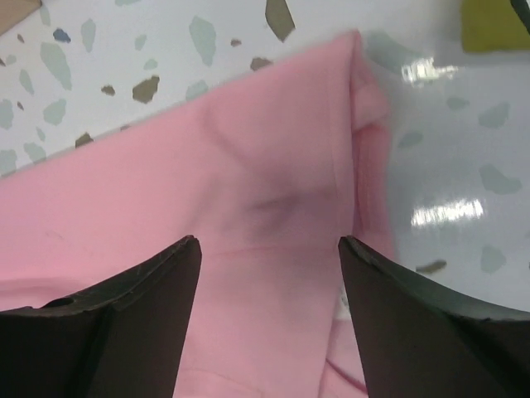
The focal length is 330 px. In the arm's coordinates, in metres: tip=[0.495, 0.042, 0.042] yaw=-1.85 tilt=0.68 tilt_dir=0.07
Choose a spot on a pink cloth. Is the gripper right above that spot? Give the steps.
Pink cloth: at (251, 169)
Where the gripper would land: (282, 226)
Offset right in the picture ~ -0.016 m
Offset up in the picture ~ 0.030 m
Picture right, in the arm's axes = (cos(yaw), sin(yaw)) = (cos(-1.85), sin(-1.85)) = (-0.276, -0.961)
Picture up, in the arm's axes = (-sin(yaw), cos(yaw)) = (0.961, -0.276)
Move = offset right * picture right + offset up * picture up = -0.016 * (-0.276, -0.961) + 0.030 * (0.961, -0.276) = (0.033, 0.007) m
New position = tip + move = (0.495, 0.042) + (0.033, 0.007) = (0.528, 0.049) m
Distance to move = sqrt(0.033**2 + 0.007**2) = 0.034 m
Lined up (within 0.02 m)? 0.034 >= 0.02, so no
